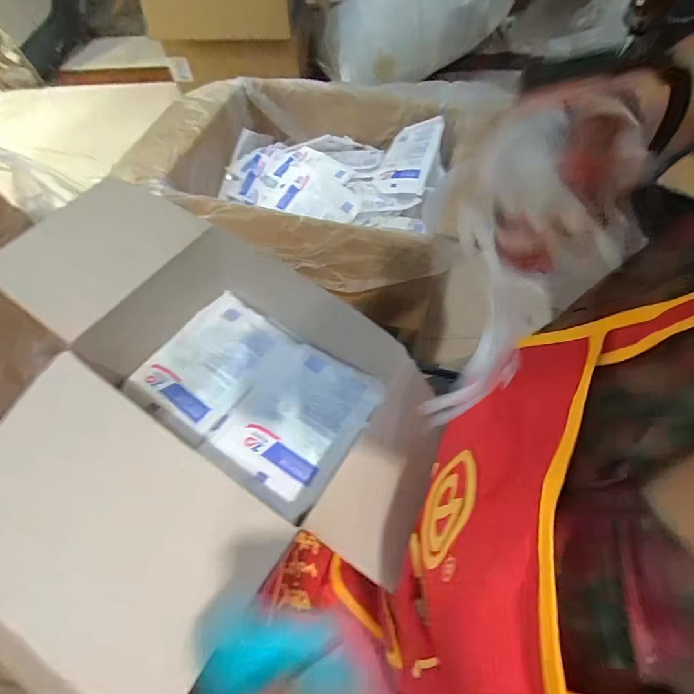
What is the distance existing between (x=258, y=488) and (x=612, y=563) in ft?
1.09

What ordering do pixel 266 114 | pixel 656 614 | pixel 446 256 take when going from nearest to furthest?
pixel 656 614
pixel 446 256
pixel 266 114

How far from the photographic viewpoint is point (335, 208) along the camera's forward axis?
831 mm

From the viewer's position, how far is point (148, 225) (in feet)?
1.32

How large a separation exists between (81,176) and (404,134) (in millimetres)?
1498

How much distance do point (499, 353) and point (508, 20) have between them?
2.71m

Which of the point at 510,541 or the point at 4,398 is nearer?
the point at 510,541

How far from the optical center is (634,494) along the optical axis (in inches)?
6.48

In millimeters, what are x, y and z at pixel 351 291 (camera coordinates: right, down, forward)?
(9, -107, 765)

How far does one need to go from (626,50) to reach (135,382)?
1.48 meters

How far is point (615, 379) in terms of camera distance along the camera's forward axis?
8.24 inches

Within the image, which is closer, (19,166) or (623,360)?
(623,360)

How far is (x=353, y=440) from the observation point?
1.492ft

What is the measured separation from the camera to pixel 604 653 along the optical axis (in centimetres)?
14.7

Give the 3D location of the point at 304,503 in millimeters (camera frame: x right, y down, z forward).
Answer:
(-45, 165, 418)

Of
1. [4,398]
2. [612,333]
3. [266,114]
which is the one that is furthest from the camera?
[266,114]

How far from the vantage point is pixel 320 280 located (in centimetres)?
77.3

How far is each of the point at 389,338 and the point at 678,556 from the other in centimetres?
28.8

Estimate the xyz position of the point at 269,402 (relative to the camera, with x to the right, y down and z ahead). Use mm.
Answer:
(-93, 66, 472)

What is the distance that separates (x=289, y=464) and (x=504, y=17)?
2.62 metres

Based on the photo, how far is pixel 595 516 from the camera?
0.17 metres

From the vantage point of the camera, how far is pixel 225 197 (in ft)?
3.11

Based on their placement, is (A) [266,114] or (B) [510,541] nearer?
(B) [510,541]
